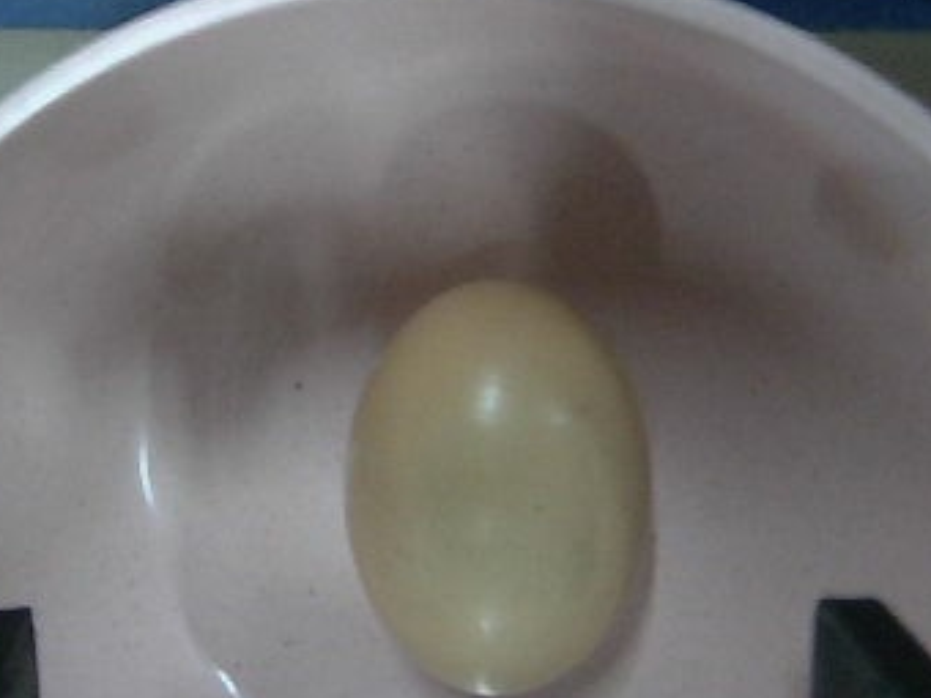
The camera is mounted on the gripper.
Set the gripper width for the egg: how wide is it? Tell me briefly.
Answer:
That'd be about 40 mm.
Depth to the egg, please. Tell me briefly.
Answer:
Estimated at 166 mm.
